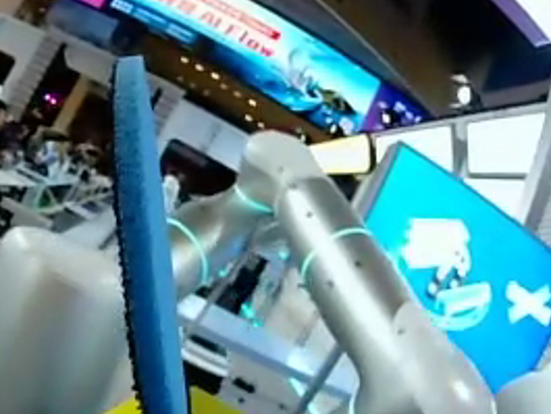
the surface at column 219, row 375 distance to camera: 308.1 cm
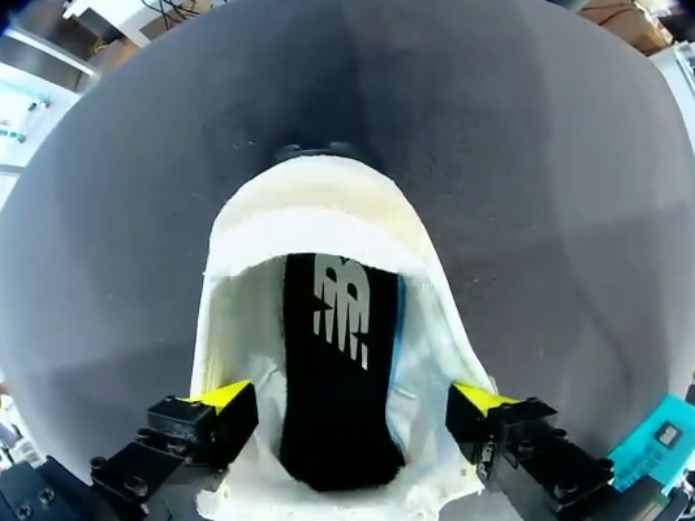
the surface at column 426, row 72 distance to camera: 16.2 cm
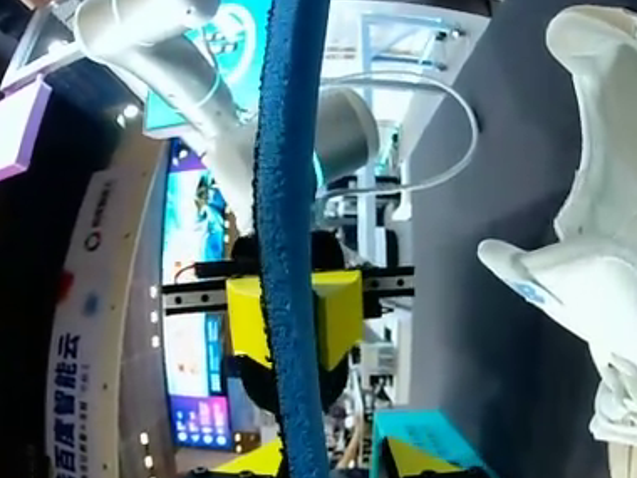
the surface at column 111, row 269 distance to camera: 529.4 cm
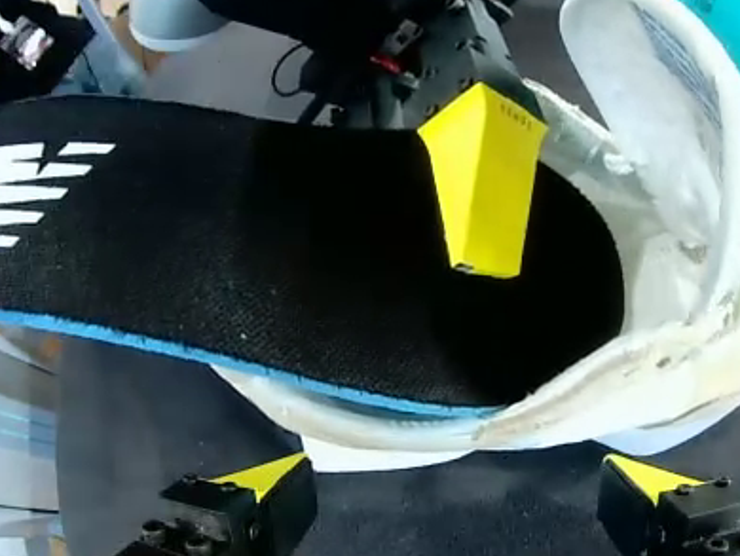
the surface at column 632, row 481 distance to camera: 7.4 cm
